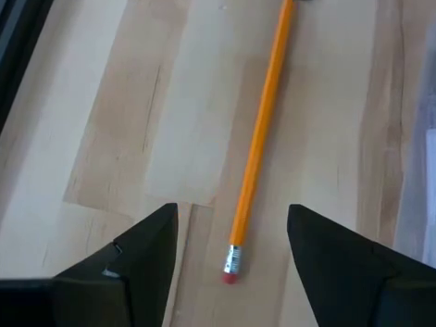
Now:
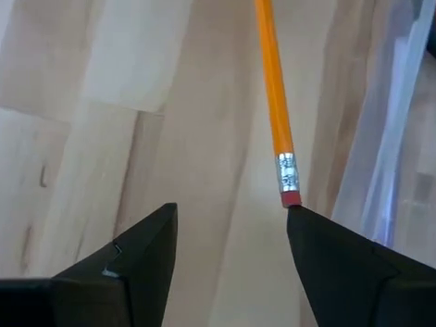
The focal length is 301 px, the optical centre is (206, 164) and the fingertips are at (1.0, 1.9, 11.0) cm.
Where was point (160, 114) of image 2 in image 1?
[211, 206]
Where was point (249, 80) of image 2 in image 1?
[290, 173]
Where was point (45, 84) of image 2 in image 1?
[112, 182]
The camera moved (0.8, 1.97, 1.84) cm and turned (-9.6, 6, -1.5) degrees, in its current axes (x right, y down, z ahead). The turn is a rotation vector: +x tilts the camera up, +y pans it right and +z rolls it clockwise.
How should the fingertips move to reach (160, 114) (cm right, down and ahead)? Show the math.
In image 1: (211, 206)
Lens distortion: small
Corrected for the turn = (211, 206) rotated by (9.6, -6, 1.5) degrees = (179, 155)
Parallax in y = 155 - 114 = 41 px
Pixels from centre = 155 - 164 = -9 px
Depth = (focal length × move down - pixels from centre × move ahead) / parallax = (301 × 1.97 - (-9) × 1.84) / 41 = (592.97 - (-16.56)) / 41 = 609.53 / 41 = 14.9 cm
Right of the camera = (x - centre x) × depth / focal length = (160 - 206) × 14.9 / 301 = -2.3 cm
Down from the camera = (y - centre y) × depth / focal length = (114 - 164) × 14.9 / 301 = -2.5 cm
From the fingertips = (right, down, depth) - fingertips = (-2.3, -2.5, 14.9) - (1.0, 1.9, 11.0) = (-3.3, -4.4, 3.9) cm
Is that point where the fingertips would close? no
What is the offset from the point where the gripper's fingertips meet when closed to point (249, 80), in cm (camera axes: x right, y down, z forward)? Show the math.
In image 1: (290, 173)
Lens distortion: small
Corrected for the turn = (290, 173) rotated by (9.6, -6, 1.5) degrees = (258, 124)
Parallax in y = 124 - 80 = 44 px
Pixels from centre = 124 - 164 = -40 px
Depth = (focal length × move down - pixels from centre × move ahead) / parallax = (301 × 1.97 - (-40) × 1.84) / 44 = (592.97 - (-73.6)) / 44 = 666.57 / 44 = 15.1 cm
Right of the camera = (x - centre x) × depth / focal length = (249 - 206) × 15.1 / 301 = 2.2 cm
Down from the camera = (y - centre y) × depth / focal length = (80 - 164) × 15.1 / 301 = -4.2 cm
From the fingertips = (right, down, depth) - fingertips = (2.2, -4.2, 15.1) - (1.0, 1.9, 11.0) = (1.2, -6.1, 4.1) cm
Is that point where the fingertips would close? no
